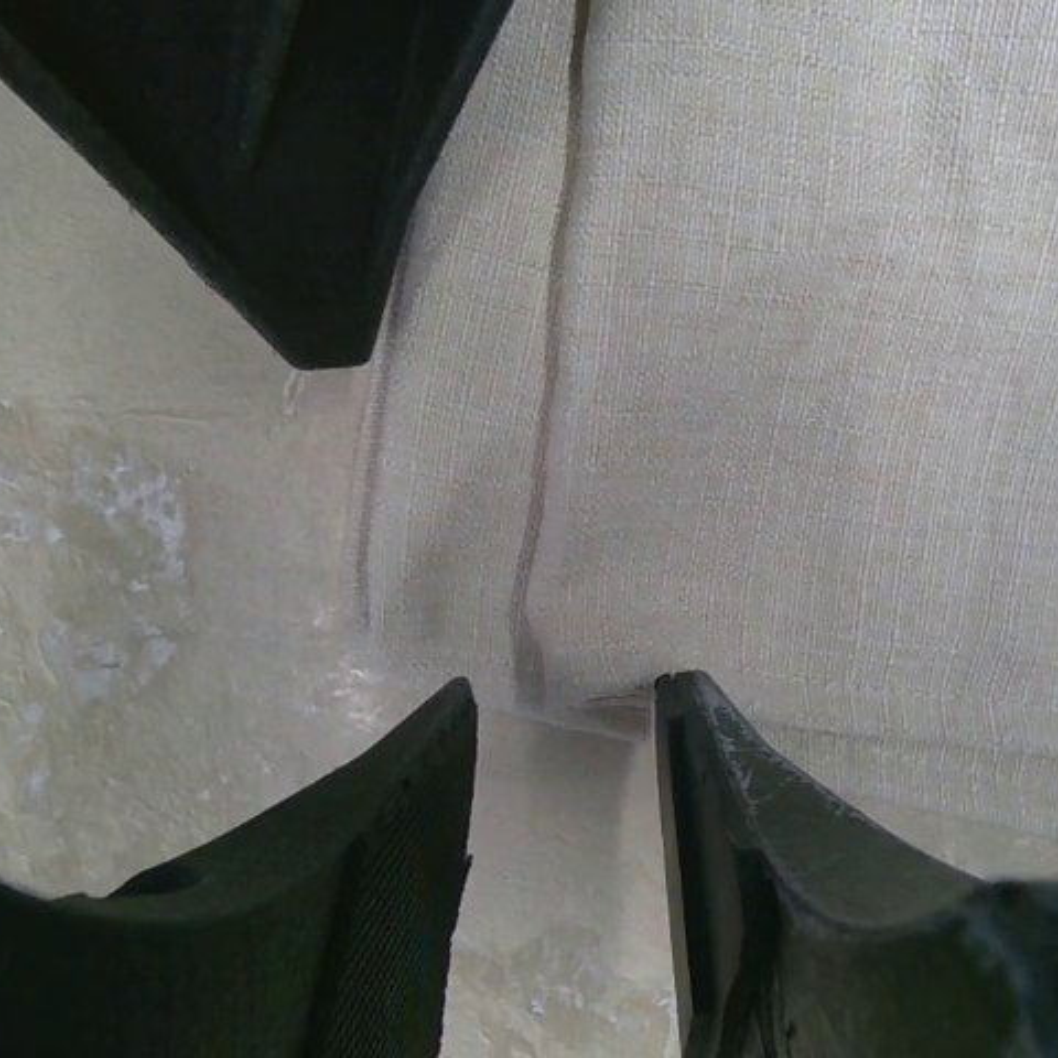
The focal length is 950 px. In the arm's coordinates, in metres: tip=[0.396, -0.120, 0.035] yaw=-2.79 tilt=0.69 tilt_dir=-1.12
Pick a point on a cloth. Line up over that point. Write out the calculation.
Cloth: at (964, 384)
Spot straight below the gripper: (597, 660)
Offset right in the image ~ 0.063 m
Offset up in the image ~ 0.048 m
Image right, in the arm's axes = (cos(yaw), sin(yaw)) = (cos(-2.79), sin(-2.79)) = (-0.939, -0.344)
Image up, in the arm's axes = (-sin(yaw), cos(yaw)) = (0.344, -0.939)
Move = offset right * image right + offset up * image up = 0.063 * (-0.939, -0.344) + 0.048 * (0.344, -0.939) = (-0.043, -0.067) m
New position = tip + move = (0.396, -0.120) + (-0.043, -0.067) = (0.353, -0.187) m
Distance to move = sqrt((-0.043)**2 + (-0.067)**2) = 0.080 m
Lined up to begin with (within 0.02 m)? 0.080 >= 0.02, so no
